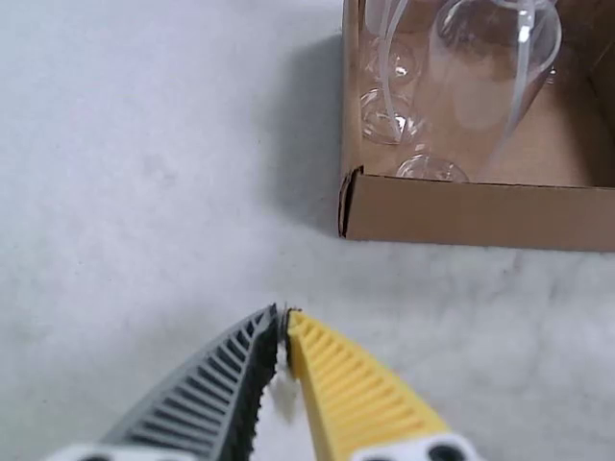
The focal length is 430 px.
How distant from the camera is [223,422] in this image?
0.08m

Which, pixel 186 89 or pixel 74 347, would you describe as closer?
pixel 74 347

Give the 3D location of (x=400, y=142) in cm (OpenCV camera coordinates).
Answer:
(4.9, -4.8, 23.3)

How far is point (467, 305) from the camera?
188mm

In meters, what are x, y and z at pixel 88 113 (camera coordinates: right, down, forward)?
(-0.122, -0.065, 0.241)

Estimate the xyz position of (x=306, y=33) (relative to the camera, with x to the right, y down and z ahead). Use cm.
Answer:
(-0.2, -12.3, 26.9)

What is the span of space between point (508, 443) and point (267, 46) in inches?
9.43

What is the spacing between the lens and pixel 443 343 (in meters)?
0.18

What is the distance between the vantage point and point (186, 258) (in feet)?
0.65

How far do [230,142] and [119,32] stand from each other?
119 mm

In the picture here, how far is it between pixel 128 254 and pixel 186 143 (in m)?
0.07

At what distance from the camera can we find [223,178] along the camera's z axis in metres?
0.22

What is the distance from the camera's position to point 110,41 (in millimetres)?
270

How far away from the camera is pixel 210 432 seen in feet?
0.27

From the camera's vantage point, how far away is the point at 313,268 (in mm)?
197

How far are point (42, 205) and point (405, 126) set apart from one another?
18.9cm

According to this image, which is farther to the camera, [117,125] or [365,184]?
[117,125]

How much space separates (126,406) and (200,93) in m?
0.17

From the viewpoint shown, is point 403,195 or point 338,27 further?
point 338,27

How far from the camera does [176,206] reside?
0.695 ft

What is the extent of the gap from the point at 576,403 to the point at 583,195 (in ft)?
0.27
